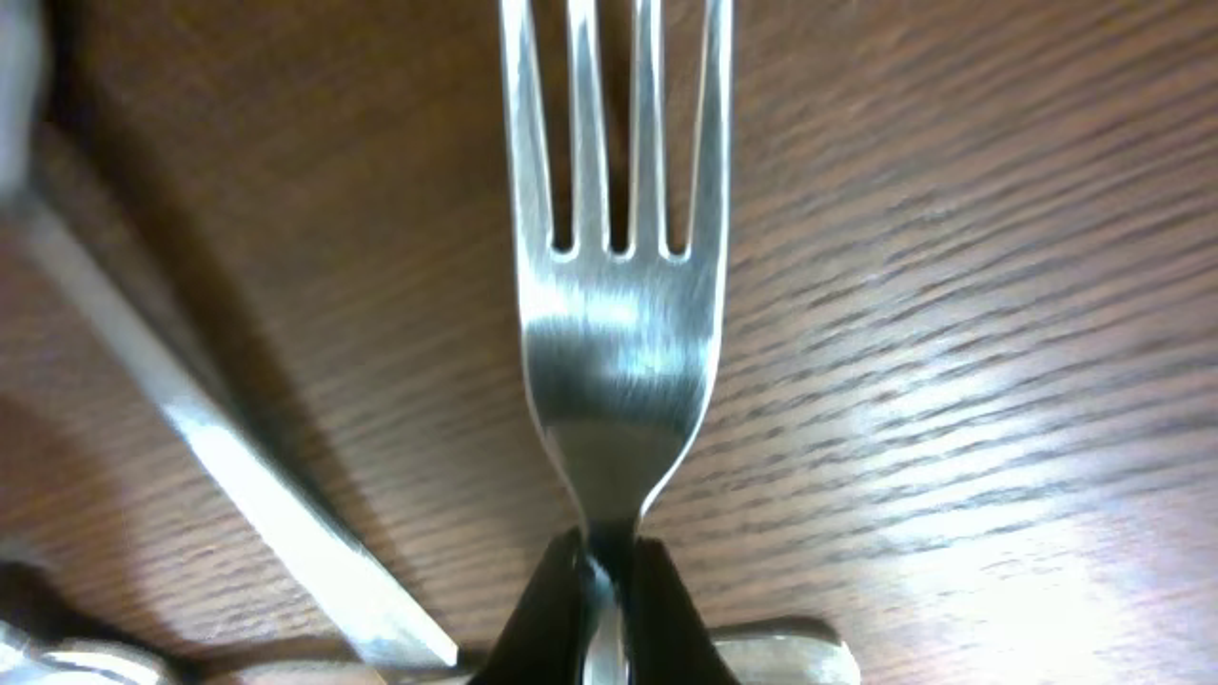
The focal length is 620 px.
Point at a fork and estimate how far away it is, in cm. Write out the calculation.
Location: (619, 305)
Opposite edges: (518, 302), (722, 302)
Apparent size = 722 - 518 = 204 px
Actual size: about 2.8 cm
Depth = focal length * actual size / apparent size = 620 * 2.8 / 204 = 8.5 cm
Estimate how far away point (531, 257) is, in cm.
8.3
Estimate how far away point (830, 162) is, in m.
0.078
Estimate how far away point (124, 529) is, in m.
0.109
